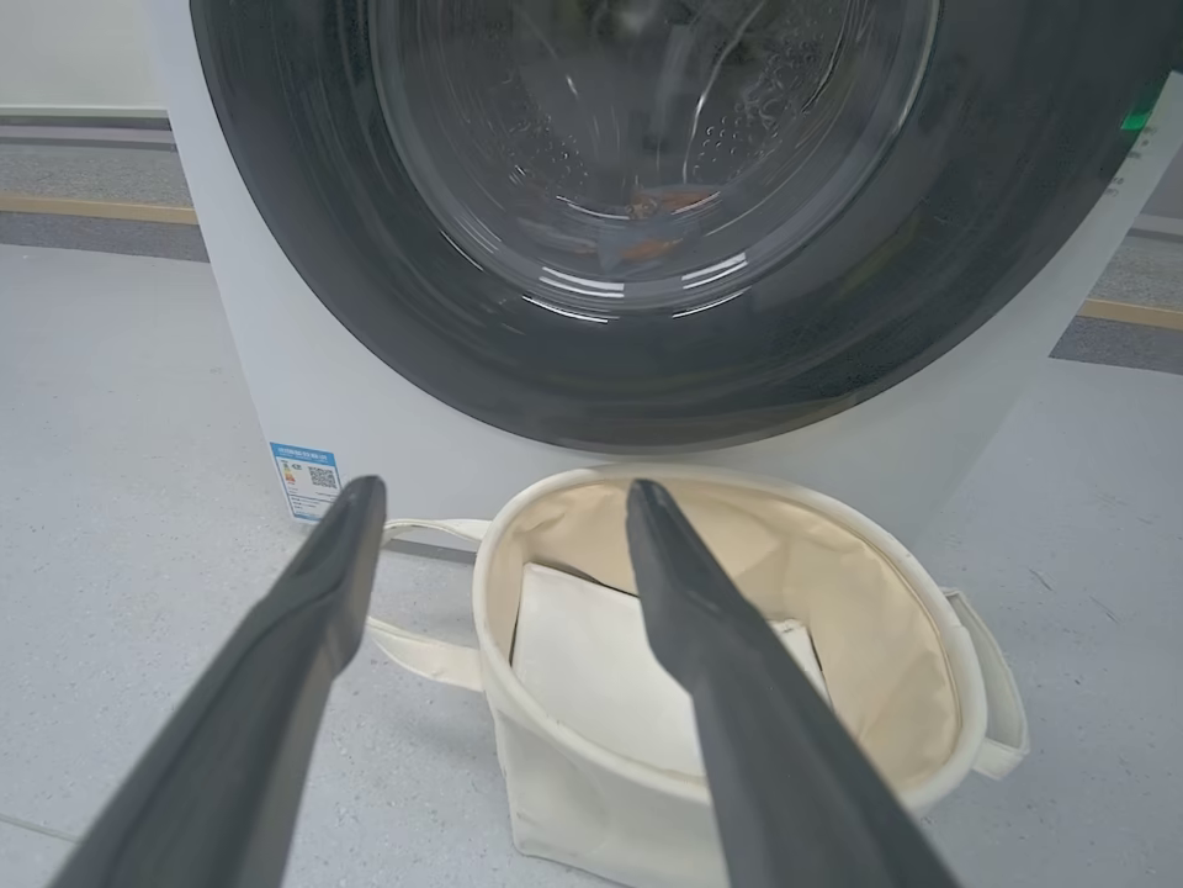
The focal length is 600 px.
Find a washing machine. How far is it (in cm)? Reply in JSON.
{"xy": [711, 232], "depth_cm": 40.2}
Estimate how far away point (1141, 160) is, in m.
0.30
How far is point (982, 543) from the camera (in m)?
0.71
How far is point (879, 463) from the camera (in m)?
0.46
